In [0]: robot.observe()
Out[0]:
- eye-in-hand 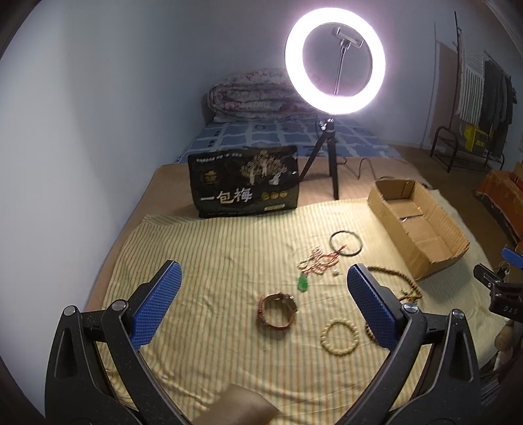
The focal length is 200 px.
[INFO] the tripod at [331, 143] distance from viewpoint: 45.1 centimetres
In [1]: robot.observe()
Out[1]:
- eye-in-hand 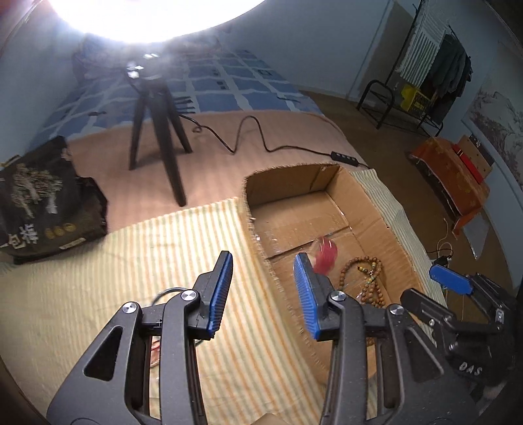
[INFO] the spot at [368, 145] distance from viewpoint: 118.1 centimetres
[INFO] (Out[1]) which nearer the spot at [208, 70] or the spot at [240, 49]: The spot at [208, 70]
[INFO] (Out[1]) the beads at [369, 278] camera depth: 22.3 centimetres
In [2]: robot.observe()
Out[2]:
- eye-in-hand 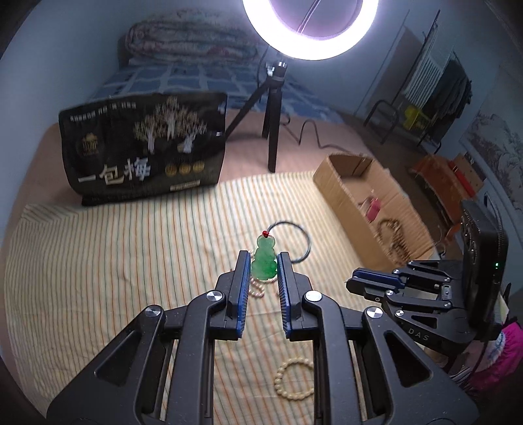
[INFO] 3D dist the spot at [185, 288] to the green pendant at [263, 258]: 13.9 centimetres
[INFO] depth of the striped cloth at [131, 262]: 20.3 centimetres
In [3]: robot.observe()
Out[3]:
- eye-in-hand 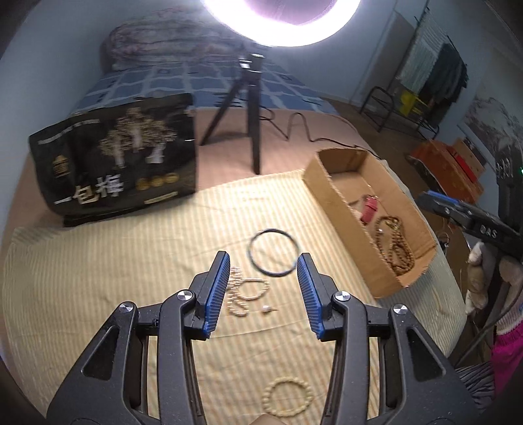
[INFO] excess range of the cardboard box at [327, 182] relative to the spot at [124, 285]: 10.3 centimetres
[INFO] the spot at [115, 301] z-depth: 16.8 centimetres
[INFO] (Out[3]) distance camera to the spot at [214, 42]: 71.4 centimetres
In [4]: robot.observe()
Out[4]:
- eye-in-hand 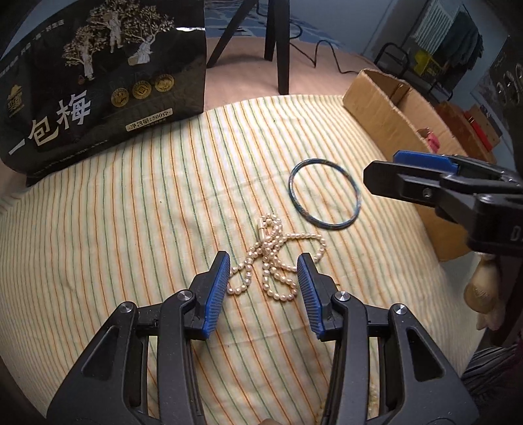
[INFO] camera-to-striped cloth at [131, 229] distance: 12.1 centimetres
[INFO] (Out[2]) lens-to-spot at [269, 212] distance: 30.9 centimetres
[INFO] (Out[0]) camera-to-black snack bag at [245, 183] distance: 42.4 centimetres
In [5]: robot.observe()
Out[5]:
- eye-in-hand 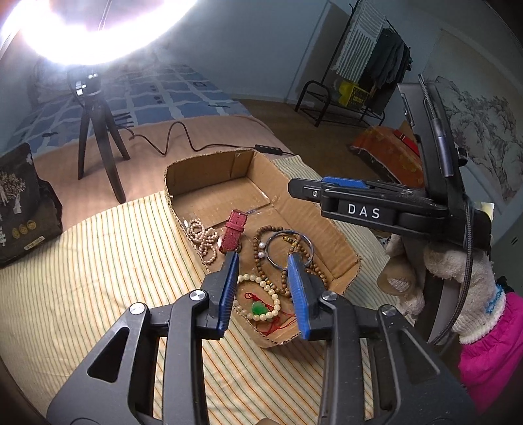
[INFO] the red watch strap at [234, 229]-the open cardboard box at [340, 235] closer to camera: The red watch strap
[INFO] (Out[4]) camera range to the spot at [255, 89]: 22.3 centimetres
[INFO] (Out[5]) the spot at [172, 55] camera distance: 103.1 centimetres
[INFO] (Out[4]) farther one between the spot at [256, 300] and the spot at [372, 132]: The spot at [372, 132]
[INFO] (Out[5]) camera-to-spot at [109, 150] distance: 22.5 centimetres
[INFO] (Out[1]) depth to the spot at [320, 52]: 125.8 centimetres
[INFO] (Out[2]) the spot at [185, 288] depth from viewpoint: 20.7 centimetres
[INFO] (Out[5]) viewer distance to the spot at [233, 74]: 142.5 centimetres
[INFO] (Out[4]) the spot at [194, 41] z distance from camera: 11.3 centimetres
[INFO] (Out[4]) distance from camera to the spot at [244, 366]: 9.8 centimetres
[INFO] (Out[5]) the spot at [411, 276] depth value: 11.5 centimetres
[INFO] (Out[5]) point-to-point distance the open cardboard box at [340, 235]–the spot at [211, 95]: 71.1 centimetres
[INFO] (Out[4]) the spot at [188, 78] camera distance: 13.7 centimetres
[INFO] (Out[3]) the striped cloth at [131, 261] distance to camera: 20.3 centimetres
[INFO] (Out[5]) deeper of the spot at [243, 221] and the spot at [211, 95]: The spot at [211, 95]
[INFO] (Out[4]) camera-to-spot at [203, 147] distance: 16.1 centimetres
